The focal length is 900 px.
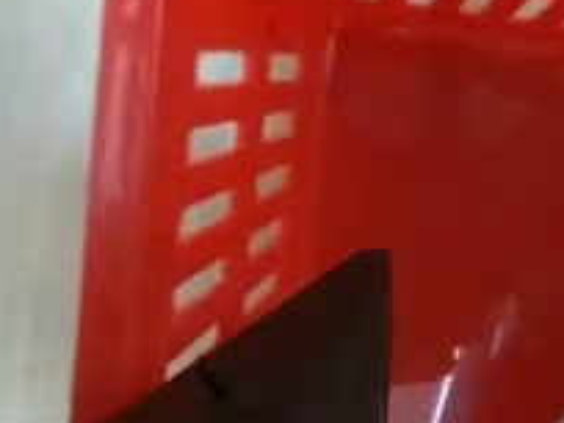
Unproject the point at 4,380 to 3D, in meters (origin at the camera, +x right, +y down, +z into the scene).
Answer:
(-0.037, 0.023, 0.138)

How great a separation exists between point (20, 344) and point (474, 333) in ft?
0.205

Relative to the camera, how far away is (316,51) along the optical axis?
11.7 centimetres

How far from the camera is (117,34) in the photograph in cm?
7.0

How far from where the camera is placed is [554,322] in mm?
126

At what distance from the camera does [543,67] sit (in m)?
0.119

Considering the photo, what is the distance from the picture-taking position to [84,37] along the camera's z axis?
129 mm

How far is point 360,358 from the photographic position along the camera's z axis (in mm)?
88

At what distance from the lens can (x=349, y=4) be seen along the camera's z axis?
109mm

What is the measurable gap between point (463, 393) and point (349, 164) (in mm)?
37

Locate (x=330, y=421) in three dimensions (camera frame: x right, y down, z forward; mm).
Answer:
(4, 18, 78)

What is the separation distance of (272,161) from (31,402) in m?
0.054

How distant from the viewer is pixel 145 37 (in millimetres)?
71

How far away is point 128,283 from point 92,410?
0.035 ft

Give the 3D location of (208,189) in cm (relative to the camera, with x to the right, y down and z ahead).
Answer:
(-0.6, -0.2, 8.9)

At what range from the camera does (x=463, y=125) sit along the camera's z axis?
121 millimetres
